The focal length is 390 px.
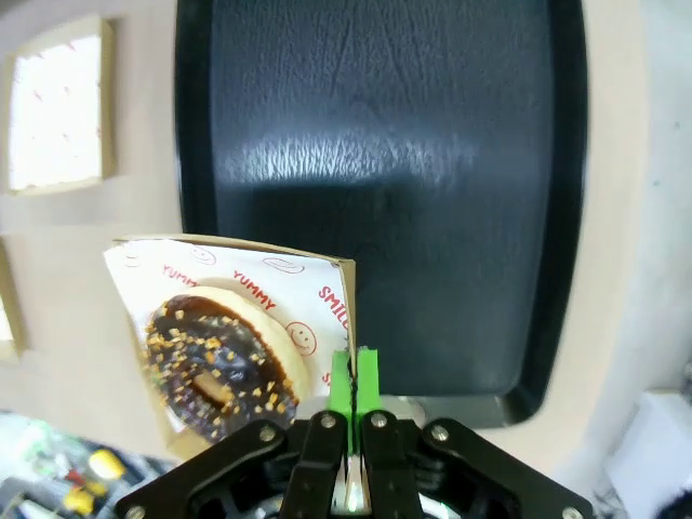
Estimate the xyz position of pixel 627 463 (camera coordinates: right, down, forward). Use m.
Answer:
(1.276, 0.888, 1.296)

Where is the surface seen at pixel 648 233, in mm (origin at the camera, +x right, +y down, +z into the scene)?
(1048, -121, 1078)

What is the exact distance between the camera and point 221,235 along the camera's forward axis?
289 millimetres

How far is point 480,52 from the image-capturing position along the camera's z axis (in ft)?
0.774

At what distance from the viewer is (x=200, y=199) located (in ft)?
0.894

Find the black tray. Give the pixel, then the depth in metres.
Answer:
(433, 162), 0.263 metres

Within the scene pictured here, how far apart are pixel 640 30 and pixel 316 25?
267 mm

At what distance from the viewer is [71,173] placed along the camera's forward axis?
0.287 m

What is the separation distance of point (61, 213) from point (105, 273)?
0.075 m

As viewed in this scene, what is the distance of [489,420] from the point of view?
31.3cm

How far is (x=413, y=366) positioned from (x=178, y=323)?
0.210m

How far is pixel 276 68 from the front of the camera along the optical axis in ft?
0.816

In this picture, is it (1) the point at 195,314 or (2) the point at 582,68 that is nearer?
(1) the point at 195,314

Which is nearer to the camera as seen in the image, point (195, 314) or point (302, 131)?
point (195, 314)

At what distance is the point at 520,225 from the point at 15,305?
1.734ft

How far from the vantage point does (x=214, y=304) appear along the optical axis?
6.07 inches

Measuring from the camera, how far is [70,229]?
1.001 ft

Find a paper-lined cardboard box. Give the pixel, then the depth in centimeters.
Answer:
(233, 271), 15.1 centimeters

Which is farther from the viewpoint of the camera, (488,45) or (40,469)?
(40,469)
